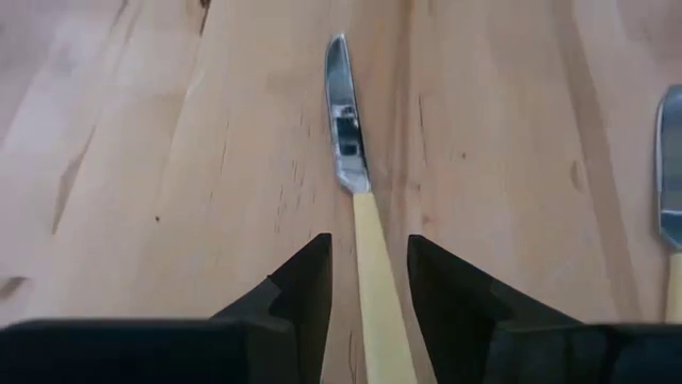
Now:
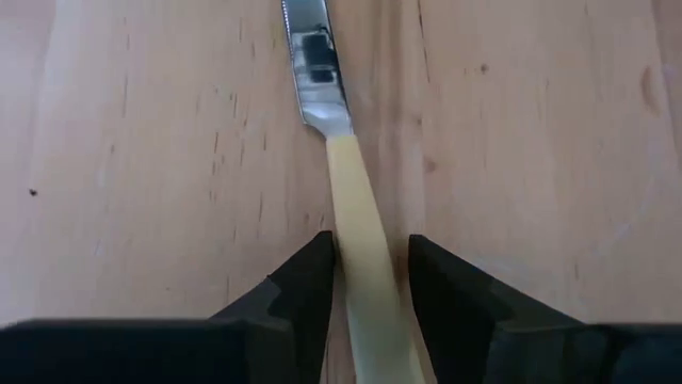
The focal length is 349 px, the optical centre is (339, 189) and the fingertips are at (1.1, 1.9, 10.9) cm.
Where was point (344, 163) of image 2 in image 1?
[364, 212]
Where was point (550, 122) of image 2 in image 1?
[509, 193]
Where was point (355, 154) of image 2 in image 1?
[372, 206]
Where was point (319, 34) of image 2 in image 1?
[349, 116]
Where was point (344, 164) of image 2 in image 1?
[364, 212]
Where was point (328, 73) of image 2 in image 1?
[354, 147]
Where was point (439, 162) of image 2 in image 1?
[432, 217]
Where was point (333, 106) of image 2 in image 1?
[357, 172]
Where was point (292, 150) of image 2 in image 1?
[332, 204]
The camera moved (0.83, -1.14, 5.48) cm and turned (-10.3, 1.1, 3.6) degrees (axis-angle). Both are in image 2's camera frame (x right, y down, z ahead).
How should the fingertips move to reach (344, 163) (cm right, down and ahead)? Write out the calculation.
Match in image 1: (364, 212)
Lens distortion: small
Without the rotation = (364, 212) rotated by (10.3, -1.1, -3.6) degrees = (357, 148)
Disparity in y = 148 - 163 = -15 px
Pixels from centre = 148 - 189 = -41 px
Depth = (focal length * move down - pixels from centre * move ahead) / disparity = (349 * (-1.14) - (-41) * 5.48) / (-15) = (-397.86 - (-224.68)) / (-15) = -173.18 / (-15) = 11.5 cm
Right of the camera = (x - centre x) * depth / focal length = (344 - 339) * 11.5 / 349 = 0.2 cm
Down from the camera = (y - centre y) * depth / focal length = (163 - 189) * 11.5 / 349 = -0.9 cm
From the fingertips = (right, down, depth) - fingertips = (0.2, -0.9, 11.5) - (1.1, 1.9, 10.9) = (-0.9, -2.8, 0.6) cm
Is that point where the fingertips would close? no
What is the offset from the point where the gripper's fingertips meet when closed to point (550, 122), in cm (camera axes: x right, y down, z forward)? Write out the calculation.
Match in image 1: (509, 193)
Lens distortion: small
Without the rotation = (509, 193) rotated by (10.3, -1.1, -3.6) degrees = (502, 119)
Disparity in x = 502 - 550 = -48 px
Pixels from centre = 502 - 339 = 163 px
Depth = (focal length * move right - pixels from centre * move ahead) / disparity = (349 * 0.83 - 163 * 5.48) / (-48) = (289.67 - 893.24) / (-48) = -603.57 / (-48) = 12.6 cm
Right of the camera = (x - centre x) * depth / focal length = (550 - 339) * 12.6 / 349 = 7.6 cm
Down from the camera = (y - centre y) * depth / focal length = (122 - 189) * 12.6 / 349 = -2.4 cm
From the fingertips = (right, down, depth) - fingertips = (7.6, -2.4, 12.6) - (1.1, 1.9, 10.9) = (6.5, -4.3, 1.7) cm
Is that point where the fingertips would close? no
